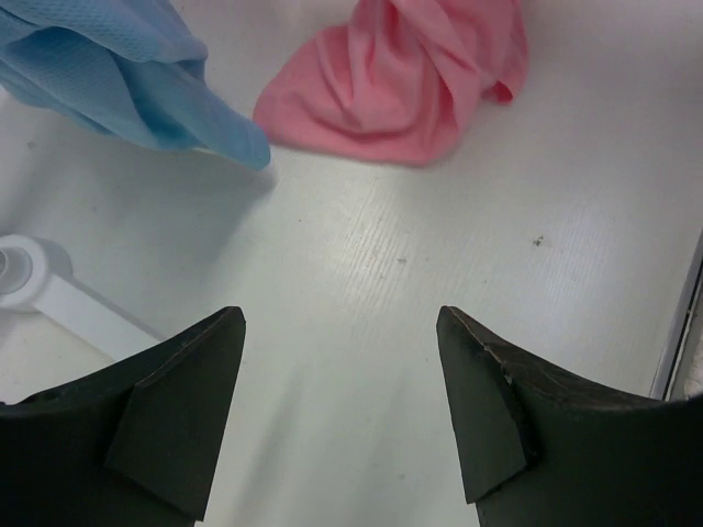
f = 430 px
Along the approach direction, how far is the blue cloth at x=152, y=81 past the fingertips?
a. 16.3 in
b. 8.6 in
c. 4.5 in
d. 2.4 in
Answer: c
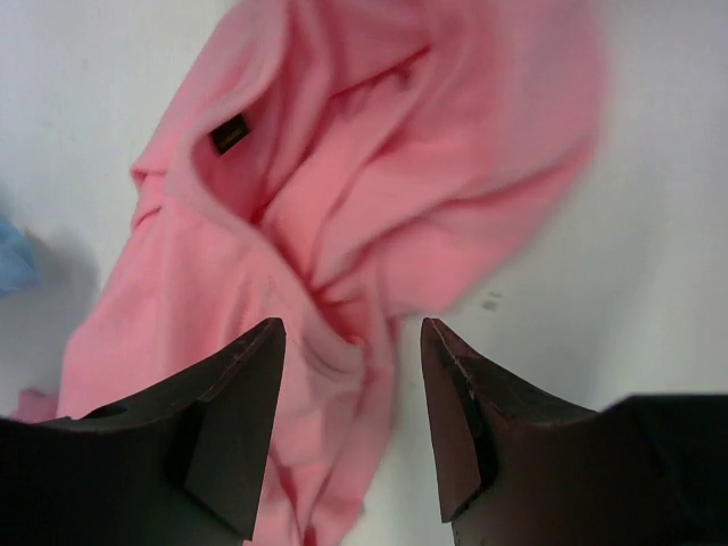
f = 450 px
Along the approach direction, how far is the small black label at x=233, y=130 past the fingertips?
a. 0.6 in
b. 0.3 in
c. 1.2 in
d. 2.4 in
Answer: d
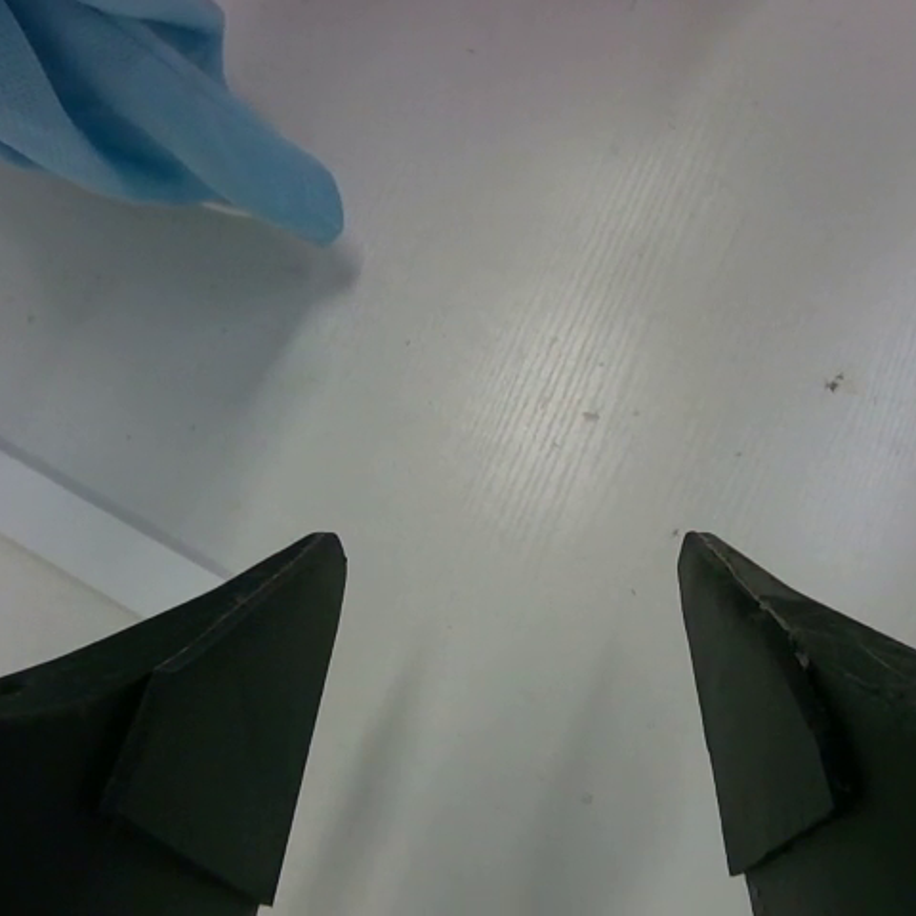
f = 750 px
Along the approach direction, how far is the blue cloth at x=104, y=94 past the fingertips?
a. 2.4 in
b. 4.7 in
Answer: b
